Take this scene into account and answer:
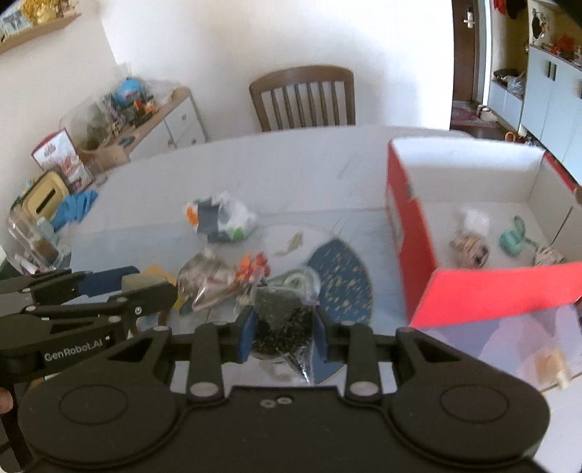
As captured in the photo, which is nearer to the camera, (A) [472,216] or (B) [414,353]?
(B) [414,353]

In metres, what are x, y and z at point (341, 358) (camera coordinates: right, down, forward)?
(0.021, 0.042, 0.096)

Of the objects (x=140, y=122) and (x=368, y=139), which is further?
(x=140, y=122)

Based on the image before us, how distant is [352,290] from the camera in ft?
1.004

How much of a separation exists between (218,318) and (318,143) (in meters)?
0.407

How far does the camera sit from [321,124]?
45.48 inches

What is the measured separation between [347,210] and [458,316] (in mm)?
223

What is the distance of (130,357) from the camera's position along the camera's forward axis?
2.83 inches

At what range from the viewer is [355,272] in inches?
12.68

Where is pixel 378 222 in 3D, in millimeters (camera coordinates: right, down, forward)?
(132, -38, 367)

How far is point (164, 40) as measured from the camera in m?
0.894

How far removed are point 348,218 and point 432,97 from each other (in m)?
1.115

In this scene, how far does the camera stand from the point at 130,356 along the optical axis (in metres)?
0.072

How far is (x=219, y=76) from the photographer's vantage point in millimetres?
1060

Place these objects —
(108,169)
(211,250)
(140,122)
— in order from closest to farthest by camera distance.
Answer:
1. (211,250)
2. (108,169)
3. (140,122)

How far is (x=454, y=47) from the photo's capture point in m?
1.762

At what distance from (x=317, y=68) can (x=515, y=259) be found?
3.391 ft

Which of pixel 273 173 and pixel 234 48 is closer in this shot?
pixel 273 173

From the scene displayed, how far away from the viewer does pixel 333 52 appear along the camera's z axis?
93.7 centimetres

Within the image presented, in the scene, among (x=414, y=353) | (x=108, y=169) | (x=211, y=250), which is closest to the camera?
(x=414, y=353)

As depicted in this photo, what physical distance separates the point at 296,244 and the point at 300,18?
106.1 centimetres

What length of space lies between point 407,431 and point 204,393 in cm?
4.6

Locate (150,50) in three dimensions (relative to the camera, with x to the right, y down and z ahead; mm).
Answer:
(-647, -958, 925)
